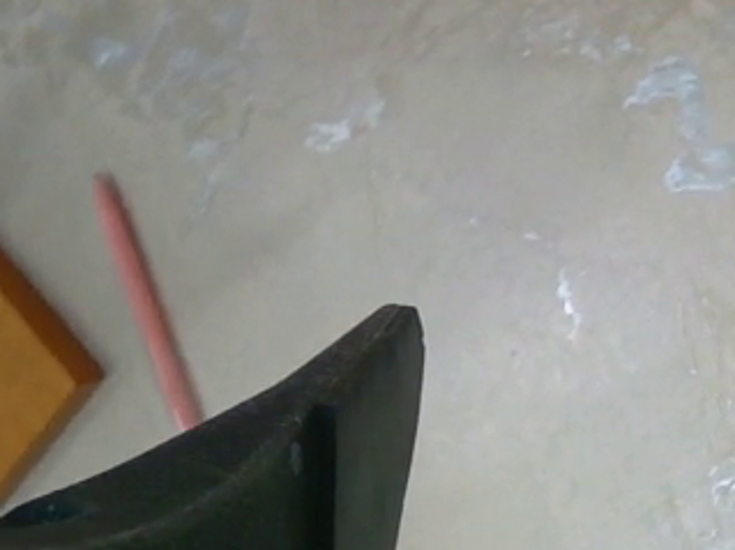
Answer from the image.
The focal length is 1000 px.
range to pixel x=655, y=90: 0.394 m
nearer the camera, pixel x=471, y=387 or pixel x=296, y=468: pixel x=296, y=468
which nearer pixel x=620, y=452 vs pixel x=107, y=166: pixel x=620, y=452
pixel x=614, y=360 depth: 0.421 m
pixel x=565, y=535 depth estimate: 0.445 m
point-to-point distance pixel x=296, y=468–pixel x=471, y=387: 0.369 m
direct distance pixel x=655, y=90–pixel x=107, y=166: 0.285 m
